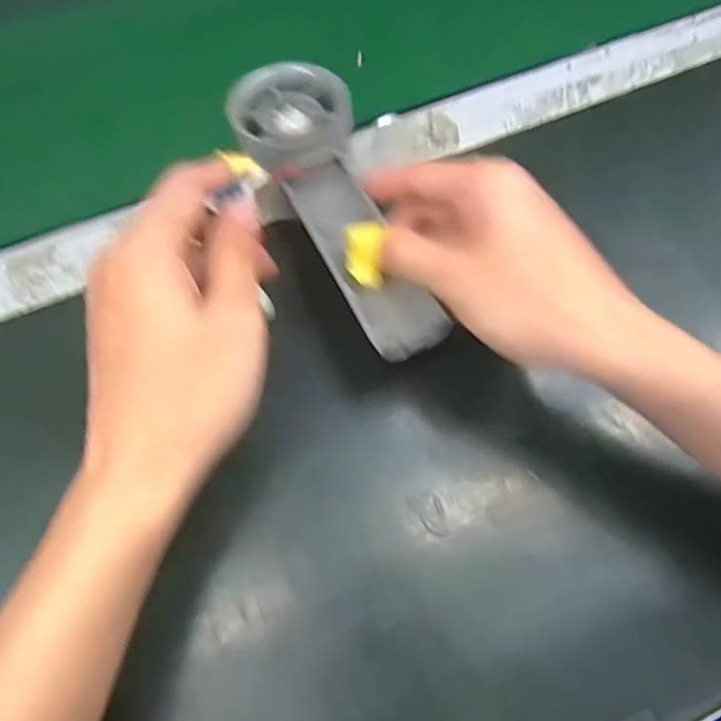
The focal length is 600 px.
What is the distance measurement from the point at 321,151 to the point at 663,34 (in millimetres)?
268

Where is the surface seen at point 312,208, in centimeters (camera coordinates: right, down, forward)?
(-2.3, -7.4, 29.2)

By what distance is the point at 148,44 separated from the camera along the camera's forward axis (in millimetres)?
496

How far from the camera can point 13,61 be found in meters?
0.452

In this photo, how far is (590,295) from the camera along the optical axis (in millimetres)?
223

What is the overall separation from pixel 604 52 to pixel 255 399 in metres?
0.334

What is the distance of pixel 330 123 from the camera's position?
0.972 ft

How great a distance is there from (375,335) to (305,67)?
144mm

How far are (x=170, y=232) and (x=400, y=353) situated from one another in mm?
104

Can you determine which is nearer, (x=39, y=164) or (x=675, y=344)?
(x=675, y=344)

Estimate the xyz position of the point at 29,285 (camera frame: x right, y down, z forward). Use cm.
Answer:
(-17.4, -3.9, 31.6)

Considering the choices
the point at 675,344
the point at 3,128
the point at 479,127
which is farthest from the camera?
the point at 3,128

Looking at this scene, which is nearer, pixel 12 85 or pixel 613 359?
pixel 613 359

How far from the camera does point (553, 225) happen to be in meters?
0.236

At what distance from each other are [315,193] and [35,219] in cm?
27.4

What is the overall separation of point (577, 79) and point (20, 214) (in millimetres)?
401

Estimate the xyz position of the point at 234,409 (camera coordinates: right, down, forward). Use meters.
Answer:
(-0.045, 0.018, 0.215)

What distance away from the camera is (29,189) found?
451 mm

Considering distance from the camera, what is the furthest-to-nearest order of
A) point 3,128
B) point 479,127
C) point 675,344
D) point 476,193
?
point 3,128 > point 479,127 > point 476,193 > point 675,344

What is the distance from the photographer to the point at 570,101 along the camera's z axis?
376 mm

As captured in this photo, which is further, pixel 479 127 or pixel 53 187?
pixel 53 187

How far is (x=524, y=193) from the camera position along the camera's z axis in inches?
9.32

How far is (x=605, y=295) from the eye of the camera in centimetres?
22.4
